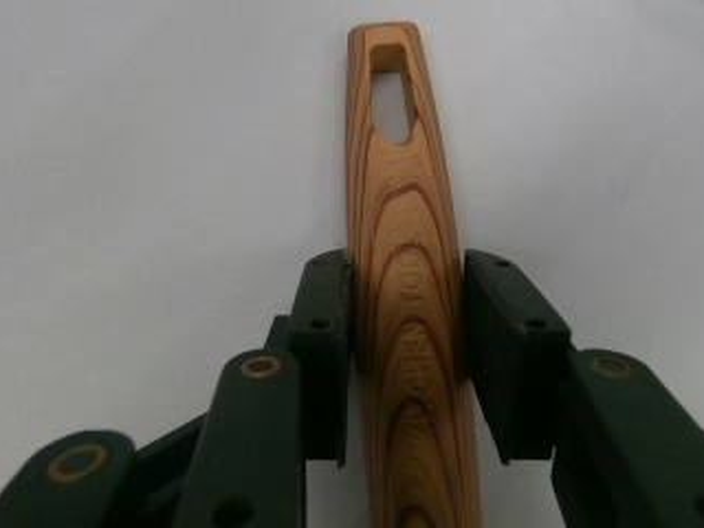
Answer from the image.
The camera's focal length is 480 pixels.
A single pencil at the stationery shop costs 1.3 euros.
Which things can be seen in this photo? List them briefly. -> Wooden handle, black gripper jaws, pale surface
Depth estimate for pixel [326, 97], please. I need it in inches. Answer in JSON. -> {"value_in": 4.3}
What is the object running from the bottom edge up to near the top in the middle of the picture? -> It is a wooden handle with a visible grain and a slot at its top end.
Less than 3 inches from the camera: is that where pixel [135, 271] is? Answer in JSON. -> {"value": false}
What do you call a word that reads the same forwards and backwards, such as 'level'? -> It is called a palindrome.
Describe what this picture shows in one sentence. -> A wooden handle with a slot near its end sits between two dark gripper jaws above a plain, pale surface.
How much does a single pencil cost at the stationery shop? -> A single pencil costs 1.3 euros.
In this picture, how far from the camera is the wooden handle at pixel [401, 221], in inches? Answer in JSON. -> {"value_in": 3.5}
